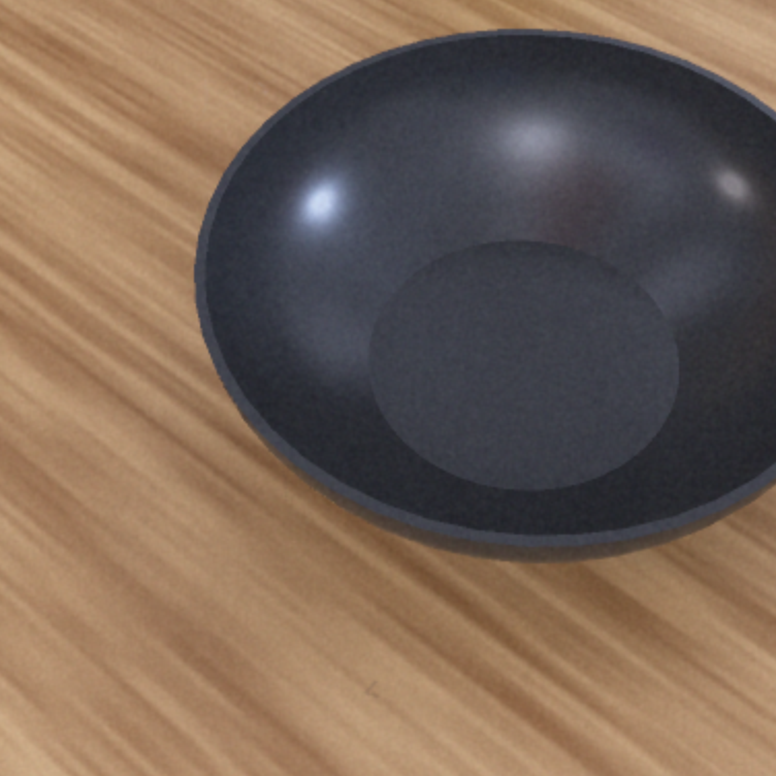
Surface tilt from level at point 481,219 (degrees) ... 32
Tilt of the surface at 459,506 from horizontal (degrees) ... 36
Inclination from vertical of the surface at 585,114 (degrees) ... 38
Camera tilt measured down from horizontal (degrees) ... 55
